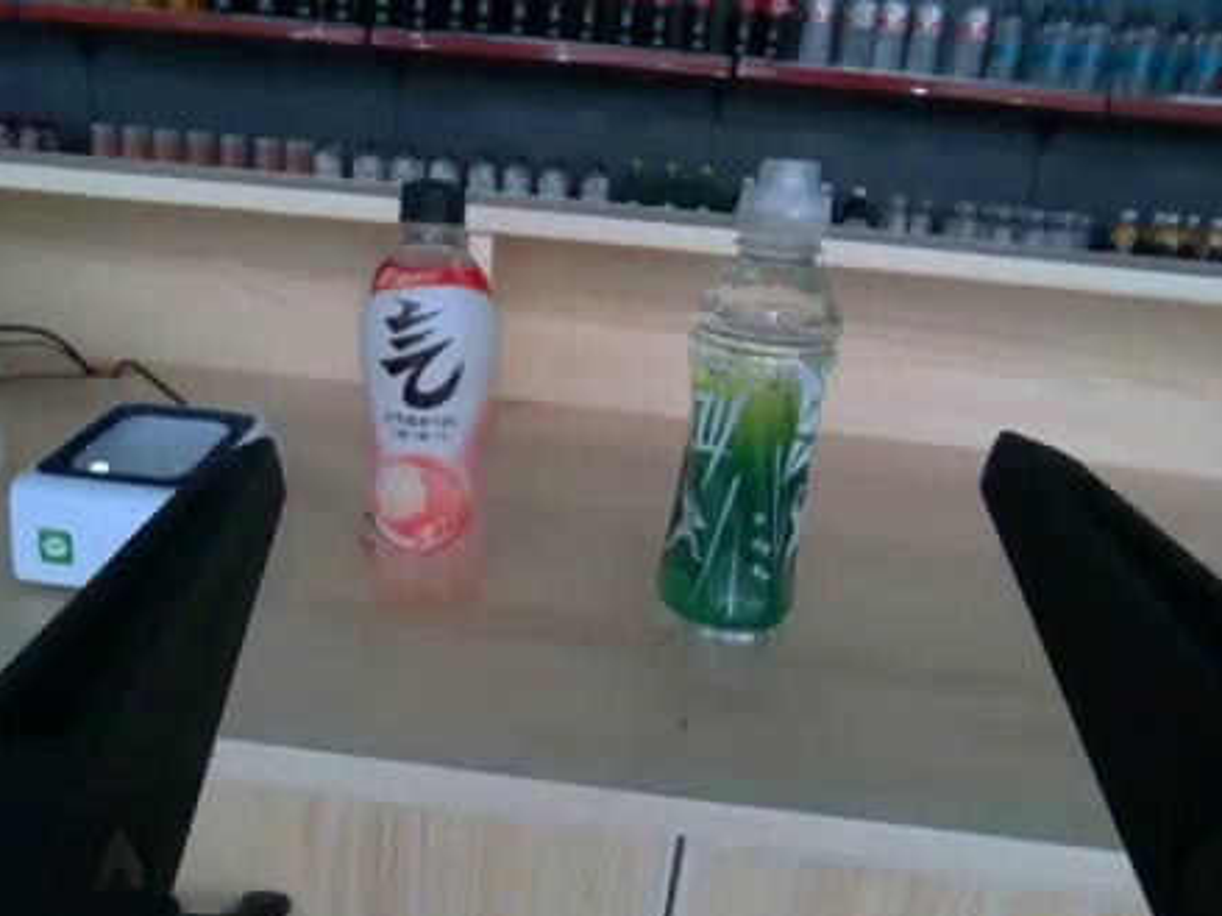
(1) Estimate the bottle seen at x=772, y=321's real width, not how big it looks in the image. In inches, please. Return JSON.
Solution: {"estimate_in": 2.3}
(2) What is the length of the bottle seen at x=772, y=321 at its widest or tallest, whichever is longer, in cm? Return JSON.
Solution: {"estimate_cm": 23.8}
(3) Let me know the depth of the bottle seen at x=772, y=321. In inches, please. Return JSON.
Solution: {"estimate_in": 15.7}
